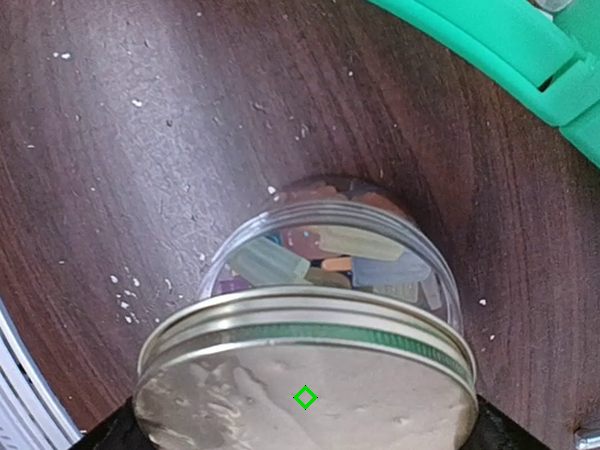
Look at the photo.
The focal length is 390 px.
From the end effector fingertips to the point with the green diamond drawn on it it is 3.2cm.
